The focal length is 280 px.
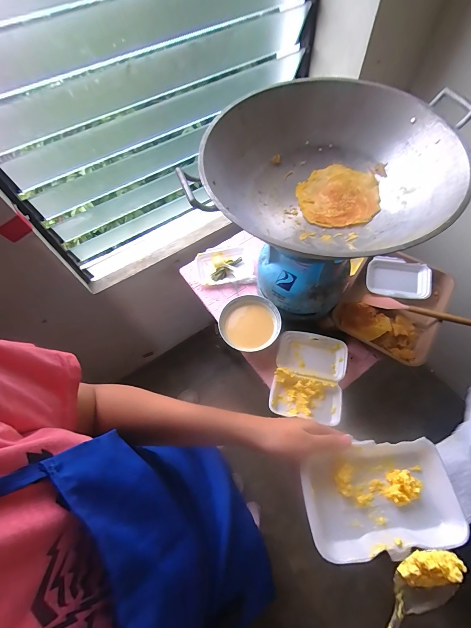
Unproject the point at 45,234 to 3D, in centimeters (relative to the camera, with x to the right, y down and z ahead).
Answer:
(-47.1, -19.6, 71.9)

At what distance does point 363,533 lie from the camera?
31.3cm

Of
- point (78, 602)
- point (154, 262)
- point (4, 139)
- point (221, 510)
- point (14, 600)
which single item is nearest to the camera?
point (14, 600)

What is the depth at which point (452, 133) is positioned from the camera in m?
0.51

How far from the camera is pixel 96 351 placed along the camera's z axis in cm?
123.9

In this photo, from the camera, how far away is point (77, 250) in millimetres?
846

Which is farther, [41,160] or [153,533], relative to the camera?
[41,160]

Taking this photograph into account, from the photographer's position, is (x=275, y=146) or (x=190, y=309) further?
(x=190, y=309)

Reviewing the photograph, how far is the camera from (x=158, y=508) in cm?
26.7

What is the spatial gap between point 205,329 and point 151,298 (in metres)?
0.48

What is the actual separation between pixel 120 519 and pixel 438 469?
36.7 centimetres

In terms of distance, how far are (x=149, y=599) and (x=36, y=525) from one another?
9.3 centimetres

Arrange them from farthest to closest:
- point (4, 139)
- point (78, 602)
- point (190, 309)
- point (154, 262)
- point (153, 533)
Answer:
point (190, 309) → point (154, 262) → point (4, 139) → point (153, 533) → point (78, 602)

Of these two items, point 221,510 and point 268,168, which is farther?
point 268,168

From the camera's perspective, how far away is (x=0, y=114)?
55.3 centimetres

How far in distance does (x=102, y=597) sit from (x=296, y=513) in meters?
1.17

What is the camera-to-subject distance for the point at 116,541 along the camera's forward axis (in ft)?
0.64

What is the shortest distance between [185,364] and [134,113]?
107.5cm

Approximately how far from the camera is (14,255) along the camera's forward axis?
0.72 meters

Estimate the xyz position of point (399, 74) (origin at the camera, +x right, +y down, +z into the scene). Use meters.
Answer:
(0.493, -0.717, 0.863)

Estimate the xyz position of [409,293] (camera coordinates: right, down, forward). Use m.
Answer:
(0.536, -0.062, 0.862)

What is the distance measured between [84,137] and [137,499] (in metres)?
0.73

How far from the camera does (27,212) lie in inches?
25.70
